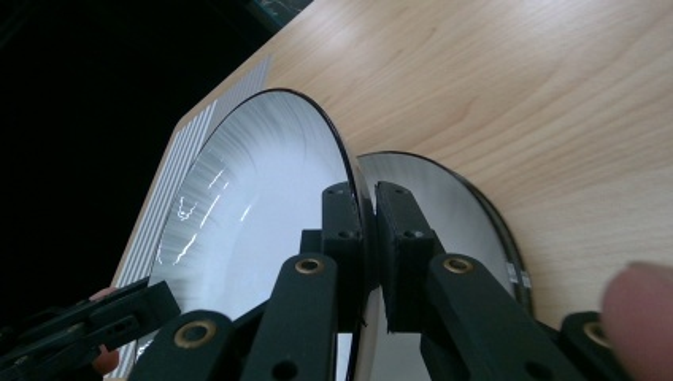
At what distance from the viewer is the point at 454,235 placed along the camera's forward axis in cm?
17.9

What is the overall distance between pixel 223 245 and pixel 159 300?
1.80 inches

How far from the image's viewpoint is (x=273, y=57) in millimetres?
521

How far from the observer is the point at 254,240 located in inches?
7.81

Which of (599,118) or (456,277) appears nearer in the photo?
(456,277)

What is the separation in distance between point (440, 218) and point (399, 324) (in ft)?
0.392

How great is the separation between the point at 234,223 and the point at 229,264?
0.98 inches

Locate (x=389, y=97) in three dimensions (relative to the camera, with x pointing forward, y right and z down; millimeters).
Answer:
(285, 44, -76)

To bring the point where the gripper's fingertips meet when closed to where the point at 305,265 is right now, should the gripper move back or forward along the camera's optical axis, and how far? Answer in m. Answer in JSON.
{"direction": "back", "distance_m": 0.040}

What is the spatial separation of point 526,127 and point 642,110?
48mm

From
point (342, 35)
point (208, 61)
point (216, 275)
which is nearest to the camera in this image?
point (216, 275)

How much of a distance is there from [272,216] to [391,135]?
0.119 m

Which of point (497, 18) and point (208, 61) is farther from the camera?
point (208, 61)

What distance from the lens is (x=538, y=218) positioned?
0.166m

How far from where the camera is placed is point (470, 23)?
25.8 centimetres

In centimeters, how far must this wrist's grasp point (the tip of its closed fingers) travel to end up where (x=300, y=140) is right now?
7.7

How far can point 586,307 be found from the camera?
0.139 m

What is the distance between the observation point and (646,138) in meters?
0.150

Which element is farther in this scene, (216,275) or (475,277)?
(216,275)

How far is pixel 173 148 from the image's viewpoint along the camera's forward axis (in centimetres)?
66.7

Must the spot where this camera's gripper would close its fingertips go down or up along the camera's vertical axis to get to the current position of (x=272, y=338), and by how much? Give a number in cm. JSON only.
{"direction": "down", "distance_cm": 1.6}

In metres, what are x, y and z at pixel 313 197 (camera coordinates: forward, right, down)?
(0.171, -0.011, 0.004)

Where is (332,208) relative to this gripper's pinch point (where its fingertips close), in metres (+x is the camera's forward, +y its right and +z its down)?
(-0.022, -0.010, -0.002)

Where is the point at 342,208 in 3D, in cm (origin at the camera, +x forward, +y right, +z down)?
(9.1, 0.2, 0.5)

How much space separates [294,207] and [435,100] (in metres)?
0.136

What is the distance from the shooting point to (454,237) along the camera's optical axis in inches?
7.04

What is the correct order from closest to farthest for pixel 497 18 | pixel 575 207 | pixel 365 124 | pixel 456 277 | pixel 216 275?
pixel 456 277
pixel 575 207
pixel 216 275
pixel 497 18
pixel 365 124
